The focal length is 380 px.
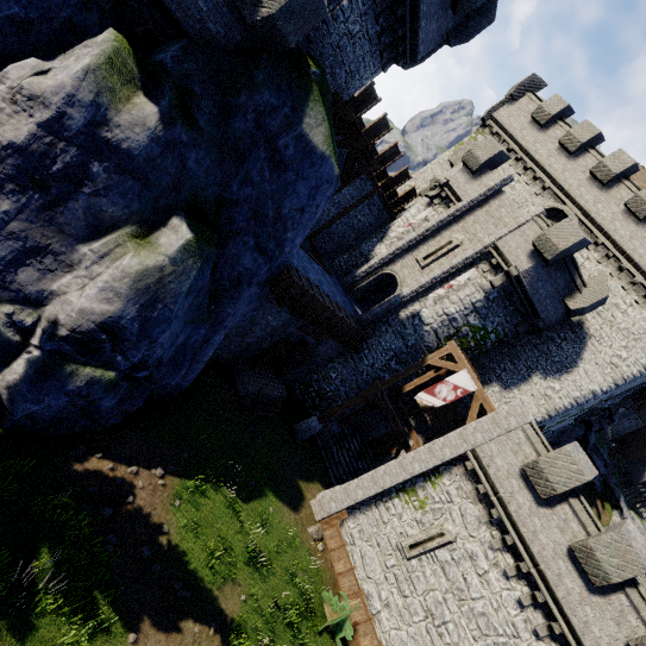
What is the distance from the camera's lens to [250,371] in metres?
18.6

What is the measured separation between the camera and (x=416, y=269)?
22.4 meters

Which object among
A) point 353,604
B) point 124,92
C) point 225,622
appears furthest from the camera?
point 353,604

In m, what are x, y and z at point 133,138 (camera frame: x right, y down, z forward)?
(-4.24, -4.12, 8.87)

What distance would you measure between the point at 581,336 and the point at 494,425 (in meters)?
9.60

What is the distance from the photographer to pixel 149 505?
11.1m

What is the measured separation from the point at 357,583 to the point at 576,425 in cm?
3077

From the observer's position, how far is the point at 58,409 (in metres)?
9.73

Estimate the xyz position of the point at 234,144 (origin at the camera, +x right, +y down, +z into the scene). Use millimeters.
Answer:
(-2351, -4775, 10541)

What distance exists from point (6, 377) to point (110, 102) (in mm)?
6655

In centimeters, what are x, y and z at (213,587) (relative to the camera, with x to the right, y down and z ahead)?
(-333, 807, 1133)

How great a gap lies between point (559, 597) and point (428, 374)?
11121mm

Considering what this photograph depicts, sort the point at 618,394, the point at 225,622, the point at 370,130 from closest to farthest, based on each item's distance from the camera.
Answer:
the point at 225,622 < the point at 370,130 < the point at 618,394

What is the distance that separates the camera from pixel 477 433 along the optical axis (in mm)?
15870

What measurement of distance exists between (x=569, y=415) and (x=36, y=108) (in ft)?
93.8

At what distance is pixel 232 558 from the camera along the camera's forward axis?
12485mm

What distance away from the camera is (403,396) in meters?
24.2

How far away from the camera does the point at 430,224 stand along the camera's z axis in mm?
22286

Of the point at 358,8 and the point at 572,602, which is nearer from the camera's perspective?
the point at 358,8

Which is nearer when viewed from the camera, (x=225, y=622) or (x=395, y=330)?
(x=225, y=622)

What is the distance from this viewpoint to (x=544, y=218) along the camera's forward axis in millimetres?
19466

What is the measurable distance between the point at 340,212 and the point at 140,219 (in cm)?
1516

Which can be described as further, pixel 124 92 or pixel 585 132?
pixel 585 132
